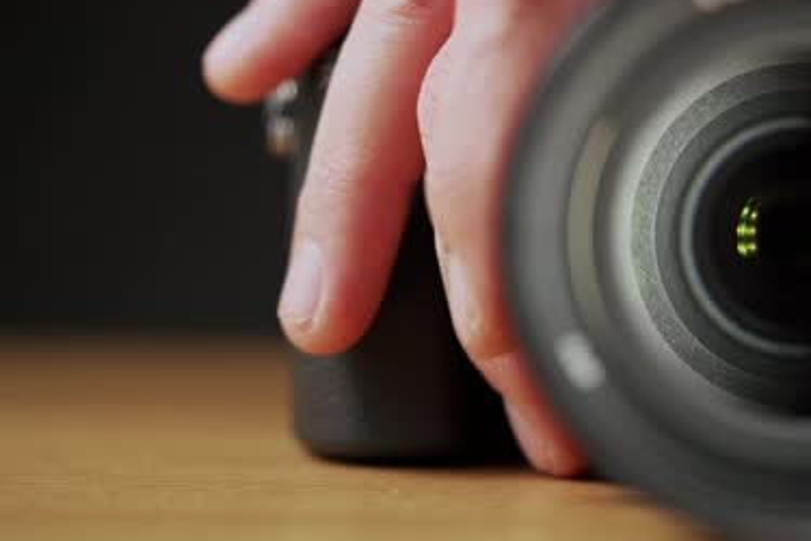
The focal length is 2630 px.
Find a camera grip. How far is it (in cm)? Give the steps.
Pixel: (394, 351)
Opposite edges: (303, 78), (429, 459)
Apparent span = sqrt((429 - 303)^2 + (459 - 78)^2) = 401 px
Physical span ≈ 6.7 cm
Depth = focal length * physical span / apparent span = 2630 * 6.7 / 401 = 43.9 cm
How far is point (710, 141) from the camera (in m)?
0.40
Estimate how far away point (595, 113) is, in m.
0.34
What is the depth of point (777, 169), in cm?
40.2
